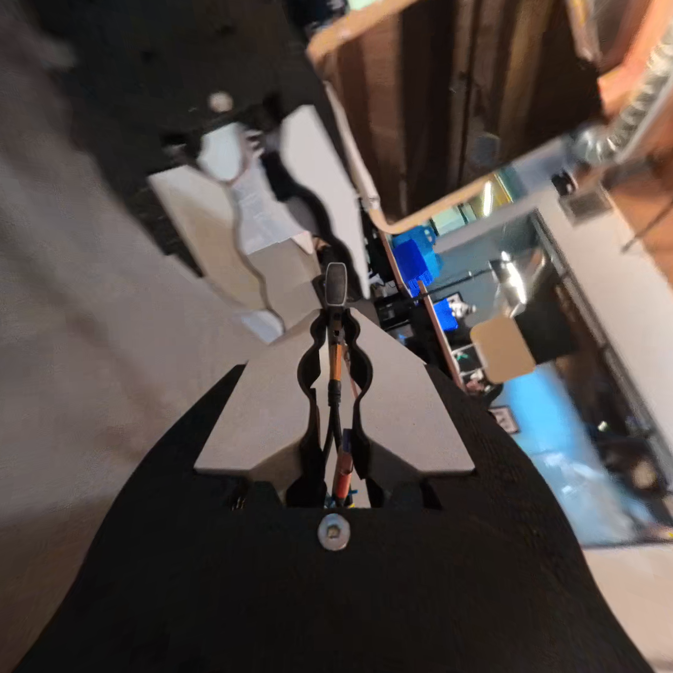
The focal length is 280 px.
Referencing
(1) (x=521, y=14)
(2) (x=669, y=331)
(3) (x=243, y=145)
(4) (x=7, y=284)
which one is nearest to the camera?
(3) (x=243, y=145)

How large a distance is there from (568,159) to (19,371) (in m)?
4.960

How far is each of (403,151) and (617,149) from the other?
123.35 inches

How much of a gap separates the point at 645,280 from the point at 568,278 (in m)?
0.637

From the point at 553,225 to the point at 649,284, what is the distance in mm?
1138

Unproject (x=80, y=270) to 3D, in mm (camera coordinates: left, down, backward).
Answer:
(170, -44, -188)

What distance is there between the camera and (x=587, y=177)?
3167 mm

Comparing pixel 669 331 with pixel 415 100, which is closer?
pixel 415 100

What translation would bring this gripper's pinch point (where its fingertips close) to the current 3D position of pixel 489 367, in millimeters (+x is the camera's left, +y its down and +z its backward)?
(-857, 187, -1429)

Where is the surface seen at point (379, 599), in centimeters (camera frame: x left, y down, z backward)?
(-0.6, 4.0, -4.3)

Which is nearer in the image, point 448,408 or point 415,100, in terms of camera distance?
point 448,408

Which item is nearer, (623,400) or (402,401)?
(402,401)

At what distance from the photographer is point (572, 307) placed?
3.333 meters

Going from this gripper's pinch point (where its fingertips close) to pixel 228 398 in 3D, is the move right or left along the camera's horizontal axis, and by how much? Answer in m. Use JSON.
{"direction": "left", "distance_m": 0.032}

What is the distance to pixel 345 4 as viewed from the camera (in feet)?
5.607

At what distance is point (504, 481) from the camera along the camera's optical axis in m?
0.062

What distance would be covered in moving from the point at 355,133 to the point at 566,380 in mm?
3878

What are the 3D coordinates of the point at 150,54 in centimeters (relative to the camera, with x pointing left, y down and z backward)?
(6.1, -9.2, -9.2)

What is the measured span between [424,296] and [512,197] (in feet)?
10.520

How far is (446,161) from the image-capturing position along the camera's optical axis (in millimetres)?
517

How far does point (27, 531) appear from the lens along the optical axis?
0.419 ft

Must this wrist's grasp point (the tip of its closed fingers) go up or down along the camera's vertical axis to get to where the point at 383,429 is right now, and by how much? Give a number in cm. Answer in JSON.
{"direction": "down", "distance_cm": 3.8}

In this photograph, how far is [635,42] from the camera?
6.921ft

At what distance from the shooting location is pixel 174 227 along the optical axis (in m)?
0.112

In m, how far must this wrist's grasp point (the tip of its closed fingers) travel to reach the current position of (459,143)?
0.537

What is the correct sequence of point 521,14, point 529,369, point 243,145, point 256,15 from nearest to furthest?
point 256,15 < point 243,145 < point 521,14 < point 529,369

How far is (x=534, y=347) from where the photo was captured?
57.65 inches
